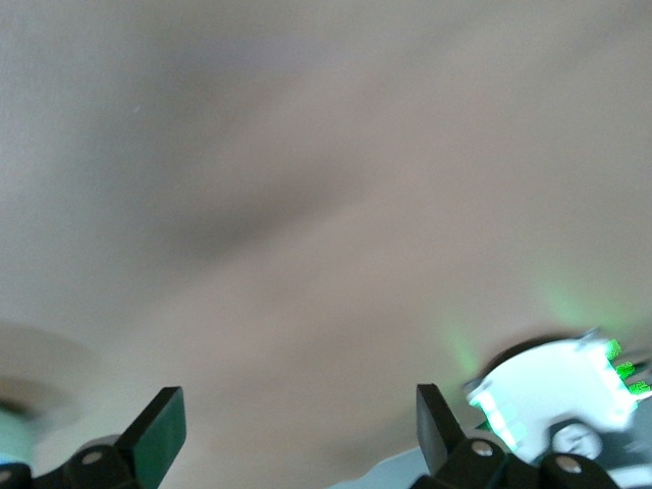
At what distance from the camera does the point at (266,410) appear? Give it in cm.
51.1 cm
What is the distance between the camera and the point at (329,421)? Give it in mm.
568 mm
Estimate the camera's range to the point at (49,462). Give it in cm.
50.4 cm
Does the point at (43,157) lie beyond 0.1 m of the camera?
yes
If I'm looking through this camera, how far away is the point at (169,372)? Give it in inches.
16.2 in
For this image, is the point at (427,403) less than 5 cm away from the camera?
no
